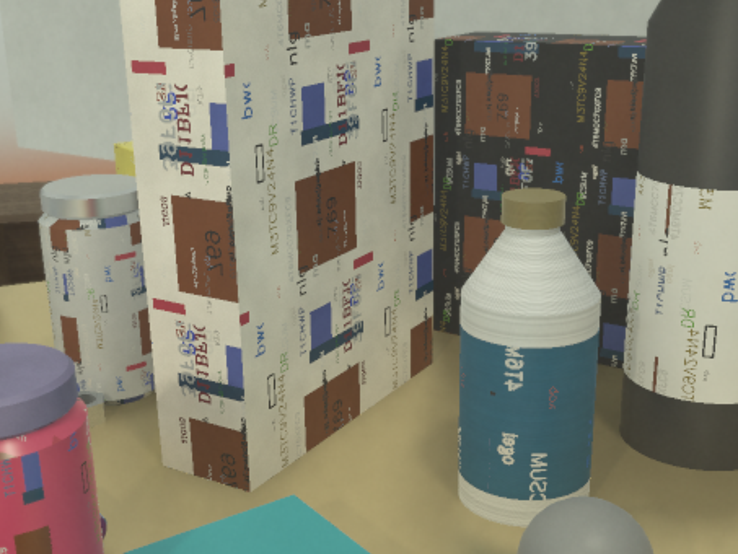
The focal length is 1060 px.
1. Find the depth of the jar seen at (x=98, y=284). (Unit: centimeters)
Close to 63.6 centimetres.
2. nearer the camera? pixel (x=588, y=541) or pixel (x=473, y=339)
pixel (x=588, y=541)
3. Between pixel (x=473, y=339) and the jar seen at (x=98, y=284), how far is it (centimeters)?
25.1 centimetres or so.
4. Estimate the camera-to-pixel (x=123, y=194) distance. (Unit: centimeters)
Somewhere near 63.3 centimetres.
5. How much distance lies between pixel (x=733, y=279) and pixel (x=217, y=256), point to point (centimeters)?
26.1 centimetres or so.
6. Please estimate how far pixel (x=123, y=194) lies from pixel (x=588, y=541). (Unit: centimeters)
approx 35.5 centimetres
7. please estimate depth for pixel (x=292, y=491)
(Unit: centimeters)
About 55.9 centimetres.
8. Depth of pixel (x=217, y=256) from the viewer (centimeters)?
It's 52.3 centimetres away.
